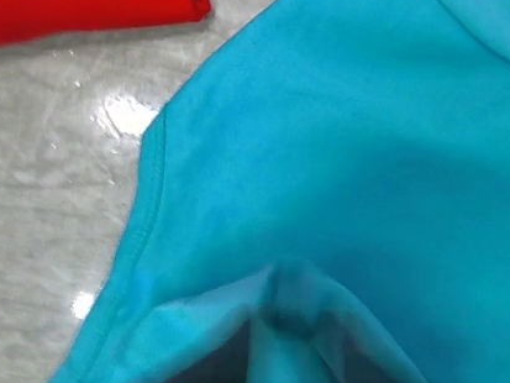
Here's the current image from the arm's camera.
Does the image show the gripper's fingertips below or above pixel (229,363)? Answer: Above.
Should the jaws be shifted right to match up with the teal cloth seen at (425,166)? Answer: Yes.
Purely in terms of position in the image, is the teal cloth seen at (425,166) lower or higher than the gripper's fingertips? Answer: Higher.
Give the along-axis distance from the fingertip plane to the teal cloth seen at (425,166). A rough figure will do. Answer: 12 cm.
